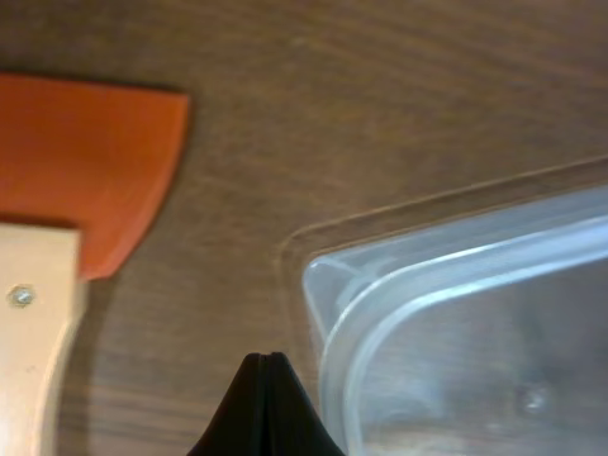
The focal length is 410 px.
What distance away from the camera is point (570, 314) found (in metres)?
0.184

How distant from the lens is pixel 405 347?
6.85 inches

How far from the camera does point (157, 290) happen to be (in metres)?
0.157

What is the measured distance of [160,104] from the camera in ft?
0.484

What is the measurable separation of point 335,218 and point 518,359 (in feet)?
0.329

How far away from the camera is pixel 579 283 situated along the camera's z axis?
0.183 metres

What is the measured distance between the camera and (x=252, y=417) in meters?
0.064

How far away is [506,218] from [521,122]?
4.0 cm

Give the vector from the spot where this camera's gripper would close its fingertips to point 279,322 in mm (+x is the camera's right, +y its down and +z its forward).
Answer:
(-1, 4, 71)

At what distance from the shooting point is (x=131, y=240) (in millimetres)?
147

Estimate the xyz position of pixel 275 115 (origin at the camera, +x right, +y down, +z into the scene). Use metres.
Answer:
(-0.011, -0.044, 0.160)

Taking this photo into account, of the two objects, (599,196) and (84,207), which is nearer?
(84,207)

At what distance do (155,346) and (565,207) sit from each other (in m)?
0.178

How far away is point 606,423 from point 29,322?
24.0 cm

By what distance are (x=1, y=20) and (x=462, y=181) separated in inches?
7.41

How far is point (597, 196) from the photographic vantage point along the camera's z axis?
18.2 centimetres

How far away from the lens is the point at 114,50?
0.150 metres

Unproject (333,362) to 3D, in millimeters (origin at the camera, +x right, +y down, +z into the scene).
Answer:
(12, 55, 170)

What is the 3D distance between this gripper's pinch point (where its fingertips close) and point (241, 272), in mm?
71

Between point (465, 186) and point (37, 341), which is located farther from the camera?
point (465, 186)

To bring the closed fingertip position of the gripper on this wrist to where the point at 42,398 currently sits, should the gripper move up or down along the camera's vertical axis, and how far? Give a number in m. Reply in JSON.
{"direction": "down", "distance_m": 0.027}

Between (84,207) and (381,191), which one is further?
(381,191)

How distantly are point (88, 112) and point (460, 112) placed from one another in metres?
0.144

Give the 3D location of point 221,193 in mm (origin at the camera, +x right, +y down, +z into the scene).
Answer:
(-33, -14, 159)

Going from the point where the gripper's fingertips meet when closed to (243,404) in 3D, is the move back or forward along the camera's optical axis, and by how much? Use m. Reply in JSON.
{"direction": "back", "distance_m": 0.027}
